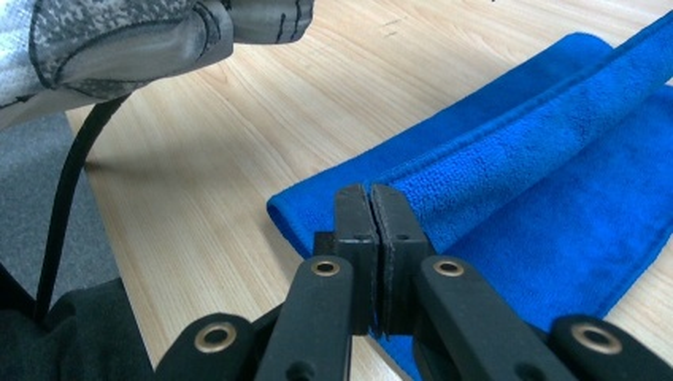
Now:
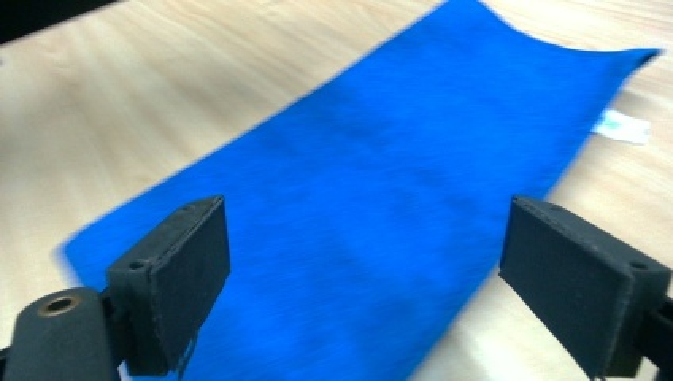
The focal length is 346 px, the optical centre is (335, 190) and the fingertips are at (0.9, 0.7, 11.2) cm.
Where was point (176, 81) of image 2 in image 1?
[319, 86]
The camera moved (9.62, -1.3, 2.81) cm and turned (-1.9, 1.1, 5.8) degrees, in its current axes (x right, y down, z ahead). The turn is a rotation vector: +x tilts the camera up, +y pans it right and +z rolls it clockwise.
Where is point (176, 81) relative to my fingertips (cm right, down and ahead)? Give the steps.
Same point in image 1: (319, 86)
Lens distortion: small
Without the rotation = (319, 86) rotated by (1.9, -1.1, -5.8) degrees = (301, 76)
Shift in x = 301 − 176 = 125 px
Pixels from centre = 301 − 335 = -34 px
Depth = (focal length × move right − pixels from centre × move ahead) / shift = (346 × 9.62 − (-34) × 2.81) / 125 = (3328.52 − (-95.54)) / 125 = 3424.06 / 125 = 27.4 cm
Right of the camera = (x − centre x) × depth / focal length = (176 − 335) × 27.4 / 346 = -12.6 cm
Down from the camera = (y − centre y) × depth / focal length = (81 − 190) × 27.4 / 346 = -8.6 cm
From the fingertips = (right, down, depth) − fingertips = (-12.6, -8.6, 27.4) − (0.9, 0.7, 11.2) = (-13.5, -9.3, 16.2) cm
If I closed now, would that point be between the fingertips? no
